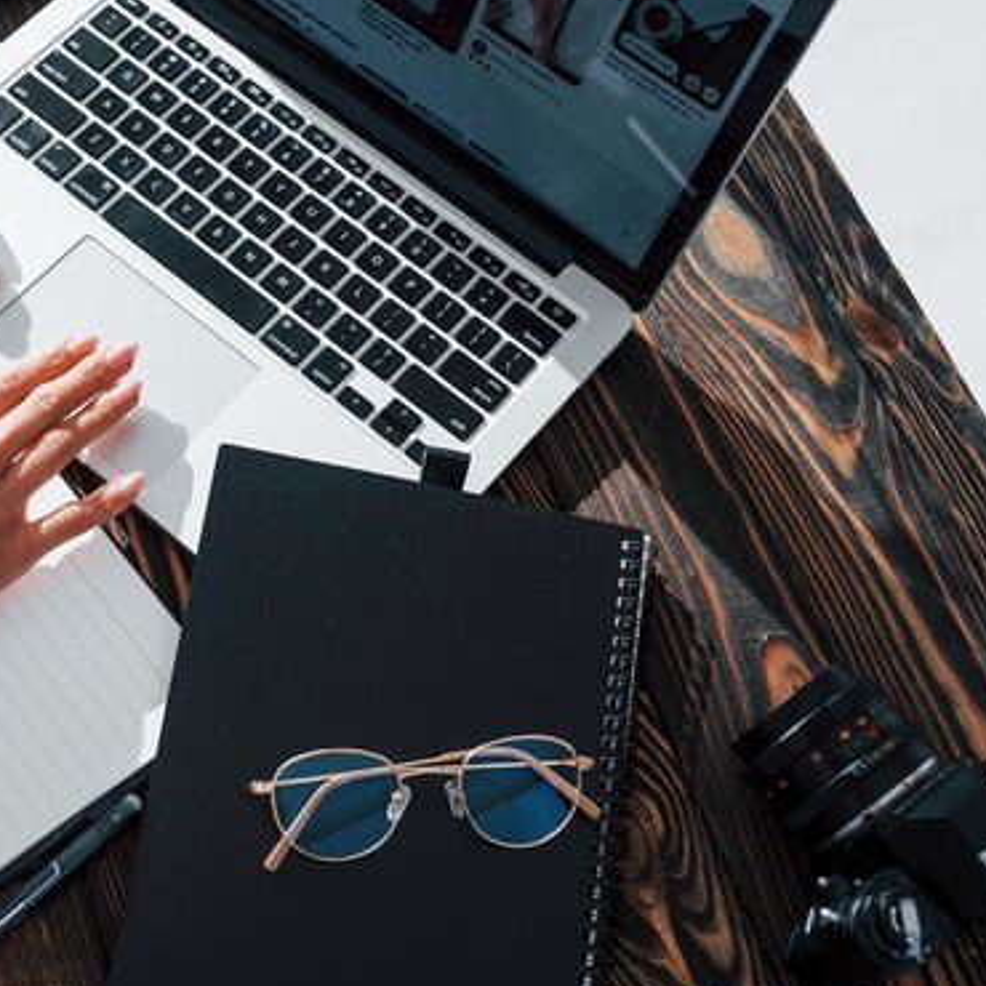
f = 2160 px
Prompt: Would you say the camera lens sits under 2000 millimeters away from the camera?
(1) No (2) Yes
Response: (2) Yes

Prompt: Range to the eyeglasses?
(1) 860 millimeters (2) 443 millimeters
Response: (1) 860 millimeters

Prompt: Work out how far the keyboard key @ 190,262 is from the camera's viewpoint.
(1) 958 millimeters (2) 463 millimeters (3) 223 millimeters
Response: (1) 958 millimeters

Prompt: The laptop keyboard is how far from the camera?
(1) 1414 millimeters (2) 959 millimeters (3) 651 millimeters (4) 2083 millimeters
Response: (2) 959 millimeters

